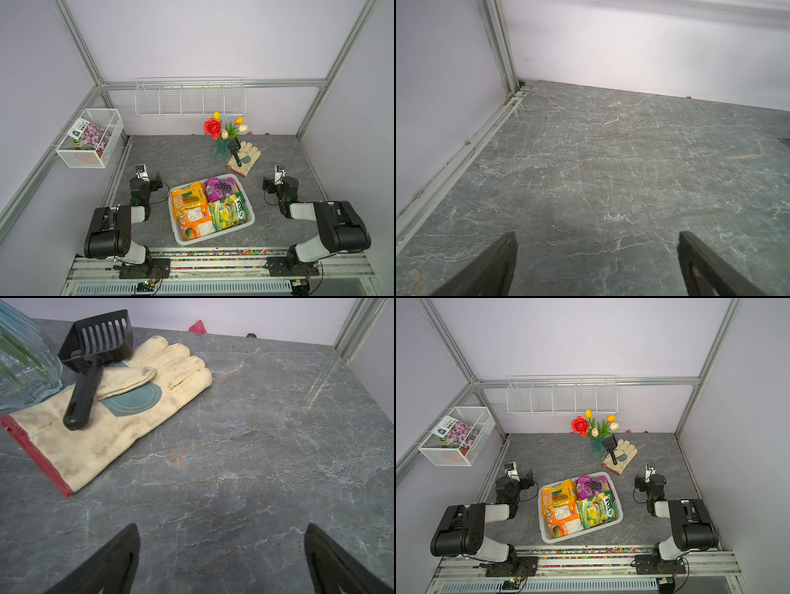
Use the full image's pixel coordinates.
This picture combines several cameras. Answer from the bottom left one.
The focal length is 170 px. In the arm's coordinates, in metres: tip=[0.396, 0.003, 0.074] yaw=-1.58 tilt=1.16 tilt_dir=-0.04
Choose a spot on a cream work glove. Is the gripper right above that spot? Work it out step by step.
Cream work glove: at (94, 447)
Where the gripper would land: (215, 553)
Gap right in the image ≈ -0.125 m
Gap up in the image ≈ 0.081 m
Image right, in the arm's axes = (cos(yaw), sin(yaw)) = (cos(-1.58), sin(-1.58)) = (-0.009, -1.000)
Image up, in the arm's axes = (-sin(yaw), cos(yaw)) = (1.000, -0.009)
Move = gap right * image right + gap up * image up = -0.125 * (-0.009, -1.000) + 0.081 * (1.000, -0.009) = (0.082, 0.124) m
Goal = tip + move = (0.396, 0.003) + (0.082, 0.124) = (0.478, 0.127) m
Length of the move = sqrt(0.082^2 + 0.124^2) = 0.149 m
Lined up (within 0.02 m)? 0.149 >= 0.02, so no
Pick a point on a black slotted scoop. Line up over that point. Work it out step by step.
Black slotted scoop: at (99, 337)
Where the gripper would land: (215, 553)
Gap right in the image ≈ -0.196 m
Gap up in the image ≈ 0.271 m
Image right, in the arm's axes = (cos(yaw), sin(yaw)) = (cos(-1.58), sin(-1.58)) = (-0.009, -1.000)
Image up, in the arm's axes = (-sin(yaw), cos(yaw)) = (1.000, -0.009)
Move = gap right * image right + gap up * image up = -0.196 * (-0.009, -1.000) + 0.271 * (1.000, -0.009) = (0.273, 0.194) m
Goal = tip + move = (0.396, 0.003) + (0.273, 0.194) = (0.669, 0.197) m
Length of the move = sqrt(0.273^2 + 0.194^2) = 0.335 m
Lined up to begin with (within 0.02 m)? 0.335 >= 0.02, so no
